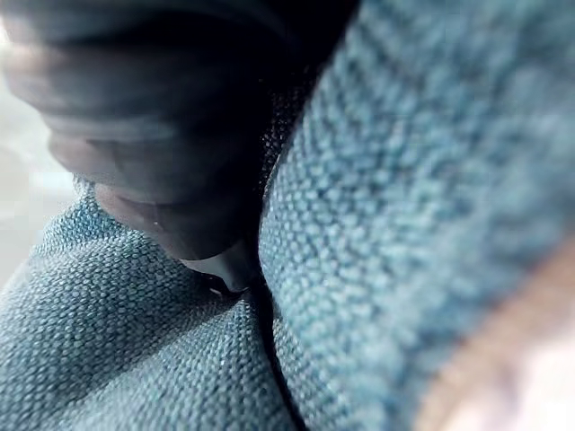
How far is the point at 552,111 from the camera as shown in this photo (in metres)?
0.033

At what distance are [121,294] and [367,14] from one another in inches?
3.06

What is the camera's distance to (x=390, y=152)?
0.041 metres

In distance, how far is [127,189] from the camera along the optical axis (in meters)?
0.060

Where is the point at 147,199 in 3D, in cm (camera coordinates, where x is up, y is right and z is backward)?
(0.6, -3.0, -6.2)

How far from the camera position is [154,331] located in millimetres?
69

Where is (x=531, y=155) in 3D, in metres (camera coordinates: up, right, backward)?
(0.009, 0.032, -0.035)

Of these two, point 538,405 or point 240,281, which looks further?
point 240,281

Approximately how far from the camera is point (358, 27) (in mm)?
39

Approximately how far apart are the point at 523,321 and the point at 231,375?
0.052 meters

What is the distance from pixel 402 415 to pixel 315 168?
4.2 centimetres

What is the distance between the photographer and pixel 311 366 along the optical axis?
0.176 ft

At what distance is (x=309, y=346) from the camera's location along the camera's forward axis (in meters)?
0.053

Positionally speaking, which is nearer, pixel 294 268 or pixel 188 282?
pixel 294 268

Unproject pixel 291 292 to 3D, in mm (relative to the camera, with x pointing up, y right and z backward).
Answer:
(-13, 2, -55)

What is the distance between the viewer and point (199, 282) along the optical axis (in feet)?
0.262

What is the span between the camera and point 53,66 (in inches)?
1.61

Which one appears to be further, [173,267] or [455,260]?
[173,267]

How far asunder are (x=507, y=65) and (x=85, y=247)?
0.325 ft

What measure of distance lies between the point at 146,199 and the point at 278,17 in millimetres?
45

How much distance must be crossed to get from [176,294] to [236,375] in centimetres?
3.0
